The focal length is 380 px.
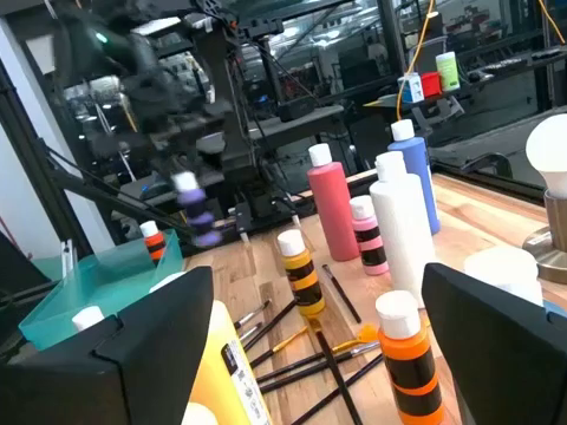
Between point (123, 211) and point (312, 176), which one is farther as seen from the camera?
point (123, 211)

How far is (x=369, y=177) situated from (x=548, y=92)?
351.3cm

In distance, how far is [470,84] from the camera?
220.6 cm

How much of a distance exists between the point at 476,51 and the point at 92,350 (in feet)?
12.65

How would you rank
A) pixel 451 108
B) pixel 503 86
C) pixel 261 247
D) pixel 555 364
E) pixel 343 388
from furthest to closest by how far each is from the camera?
pixel 503 86 > pixel 451 108 > pixel 261 247 > pixel 343 388 > pixel 555 364

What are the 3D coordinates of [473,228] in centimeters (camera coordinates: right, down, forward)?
(26.2, 2.2, 52.2)

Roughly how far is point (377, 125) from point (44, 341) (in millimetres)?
3297

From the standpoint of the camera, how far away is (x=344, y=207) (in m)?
0.53

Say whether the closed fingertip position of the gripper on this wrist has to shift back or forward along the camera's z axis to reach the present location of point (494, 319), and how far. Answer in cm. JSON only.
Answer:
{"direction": "back", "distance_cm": 3.5}

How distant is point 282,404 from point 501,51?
3801mm

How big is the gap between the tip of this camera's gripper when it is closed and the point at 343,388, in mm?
254

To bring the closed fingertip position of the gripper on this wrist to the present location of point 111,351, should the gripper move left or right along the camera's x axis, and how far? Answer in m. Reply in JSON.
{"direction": "left", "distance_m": 0.040}

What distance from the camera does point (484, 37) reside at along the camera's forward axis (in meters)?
3.22

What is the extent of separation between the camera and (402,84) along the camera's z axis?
2.28 meters

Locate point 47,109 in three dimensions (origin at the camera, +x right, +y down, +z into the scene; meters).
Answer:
(-2.086, -0.915, 3.388)

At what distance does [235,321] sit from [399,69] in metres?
3.11

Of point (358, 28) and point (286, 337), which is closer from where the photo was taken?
point (286, 337)

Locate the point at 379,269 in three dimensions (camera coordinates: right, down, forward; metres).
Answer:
(0.122, 0.073, 0.483)

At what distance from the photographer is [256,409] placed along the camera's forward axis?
253 millimetres

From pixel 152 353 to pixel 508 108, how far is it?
418.7 cm

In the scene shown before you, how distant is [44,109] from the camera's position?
337.5cm

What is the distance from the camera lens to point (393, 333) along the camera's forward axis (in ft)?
0.82

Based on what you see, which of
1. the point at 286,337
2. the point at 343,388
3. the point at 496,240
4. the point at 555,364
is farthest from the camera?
the point at 496,240

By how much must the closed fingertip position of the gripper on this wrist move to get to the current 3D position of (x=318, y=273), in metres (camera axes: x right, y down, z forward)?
(0.037, 0.067, 0.433)

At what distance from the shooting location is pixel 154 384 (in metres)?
0.07

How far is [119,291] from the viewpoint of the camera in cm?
69.1

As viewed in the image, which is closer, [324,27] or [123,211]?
[123,211]
